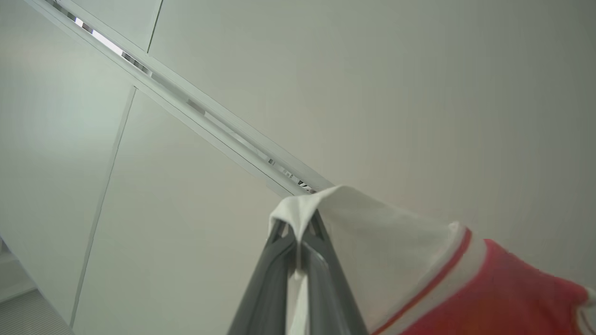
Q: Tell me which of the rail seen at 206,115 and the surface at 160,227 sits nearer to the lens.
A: The rail seen at 206,115
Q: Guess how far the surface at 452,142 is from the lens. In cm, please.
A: 33.3 centimeters
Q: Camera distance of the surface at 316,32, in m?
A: 0.385 meters
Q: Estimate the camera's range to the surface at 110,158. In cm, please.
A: 56.8 centimeters
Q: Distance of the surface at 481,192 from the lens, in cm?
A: 32.6 centimeters
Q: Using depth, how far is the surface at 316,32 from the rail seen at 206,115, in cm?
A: 25.9 centimeters
